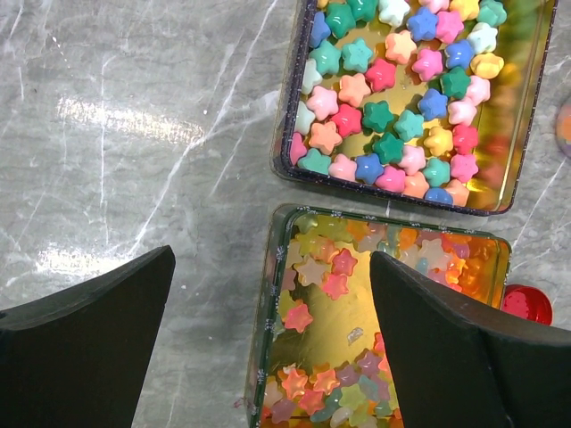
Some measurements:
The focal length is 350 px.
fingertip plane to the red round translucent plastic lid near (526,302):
6.4 cm.
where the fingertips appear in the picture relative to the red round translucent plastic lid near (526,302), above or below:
Above.
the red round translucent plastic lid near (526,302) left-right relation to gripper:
Right.
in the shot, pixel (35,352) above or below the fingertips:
Below.
